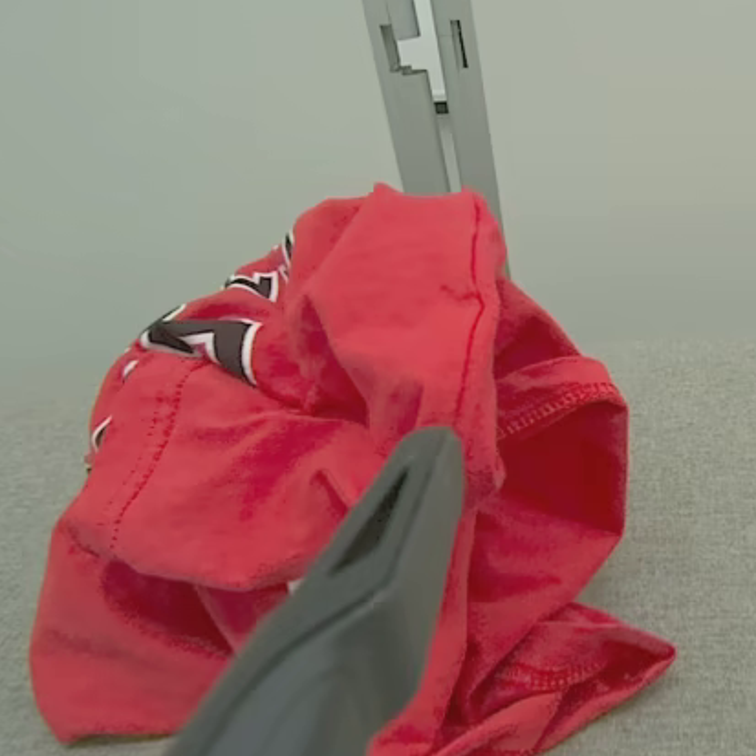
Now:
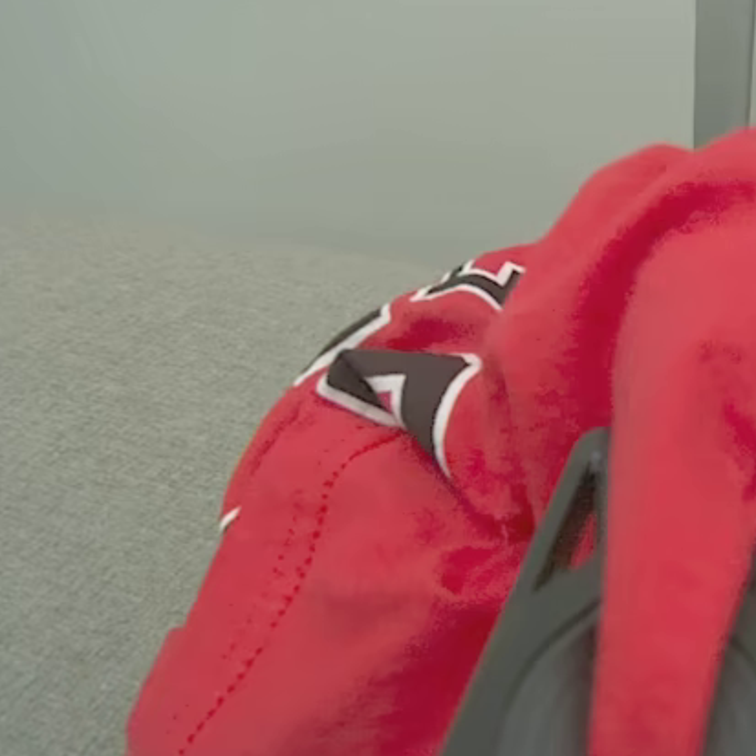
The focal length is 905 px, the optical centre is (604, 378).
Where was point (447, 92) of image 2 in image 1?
[203, 244]
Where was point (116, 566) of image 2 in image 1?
out of view
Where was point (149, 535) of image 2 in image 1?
[19, 534]
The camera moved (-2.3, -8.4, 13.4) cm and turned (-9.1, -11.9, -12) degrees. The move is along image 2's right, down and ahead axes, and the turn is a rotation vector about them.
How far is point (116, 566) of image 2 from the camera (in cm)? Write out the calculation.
Match in image 1: out of view, so can't triangulate
Estimated depth ≈ 24.8 cm
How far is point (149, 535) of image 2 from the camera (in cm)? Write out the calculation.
Match in image 1: (19, 534)
Lens distortion: too large to triangulate
Estimated depth ≈ 25.8 cm
